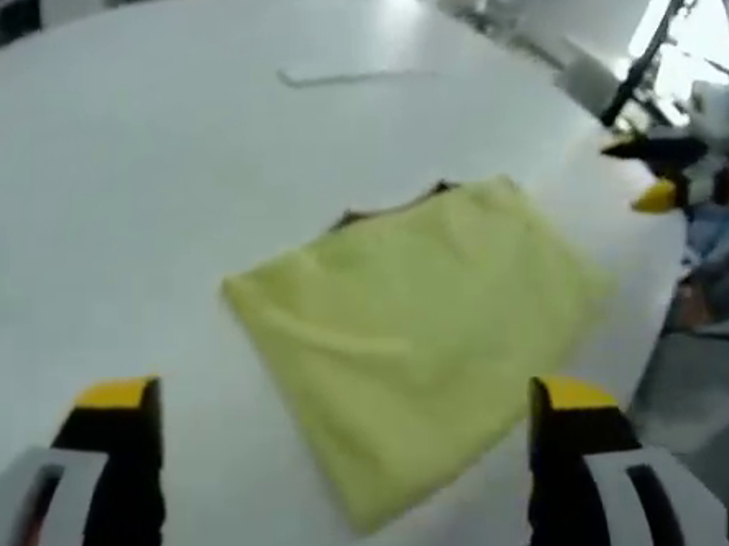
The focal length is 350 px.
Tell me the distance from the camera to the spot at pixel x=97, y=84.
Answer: 0.347 m.
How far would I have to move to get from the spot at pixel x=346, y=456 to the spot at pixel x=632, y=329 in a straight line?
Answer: 0.370 m.
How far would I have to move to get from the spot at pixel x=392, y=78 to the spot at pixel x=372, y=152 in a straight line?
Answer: 0.220 m.
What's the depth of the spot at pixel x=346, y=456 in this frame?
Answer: 0.212 m.
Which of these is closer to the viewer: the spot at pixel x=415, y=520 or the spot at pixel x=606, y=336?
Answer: The spot at pixel x=415, y=520.
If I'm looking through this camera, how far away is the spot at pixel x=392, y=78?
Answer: 0.508 m.
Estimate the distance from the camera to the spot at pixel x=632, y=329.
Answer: 0.338 m.
